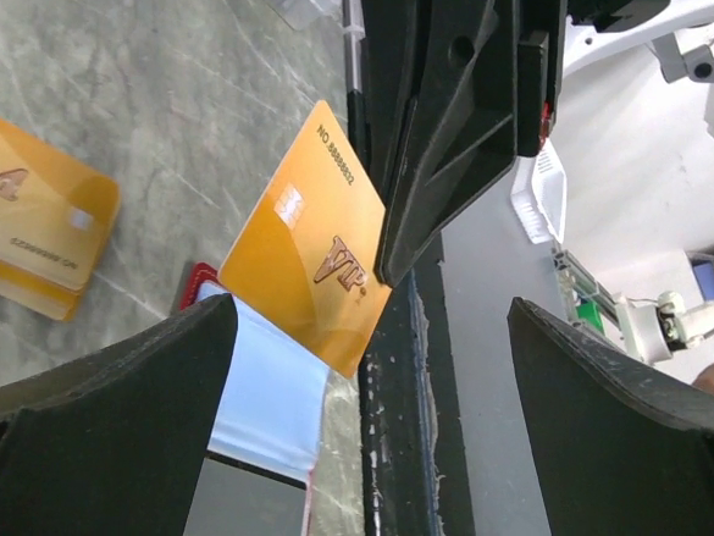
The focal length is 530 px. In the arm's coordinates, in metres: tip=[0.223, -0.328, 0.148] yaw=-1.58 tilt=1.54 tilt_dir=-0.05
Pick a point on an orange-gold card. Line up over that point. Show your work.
Orange-gold card: pixel (297, 270)
Going straight down, the gripper lands at: (325, 325)
Error right in the image: about -0.023 m
Error up in the image: about 0.003 m
Image right, in the arm's axes = (cos(yaw), sin(yaw)) = (cos(-1.58), sin(-1.58)) = (-0.009, -1.000)
Image up, in the arm's axes = (-sin(yaw), cos(yaw)) = (1.000, -0.009)
Move = error right * image right + error up * image up = -0.023 * (-0.009, -1.000) + 0.003 * (1.000, -0.009) = (0.003, 0.023) m
New position = tip + move = (0.223, -0.328) + (0.003, 0.023) = (0.226, -0.305) m
Length of the move = sqrt(0.003^2 + 0.023^2) = 0.023 m
Lined up before moving (within 0.02 m)? 0.023 >= 0.02, so no
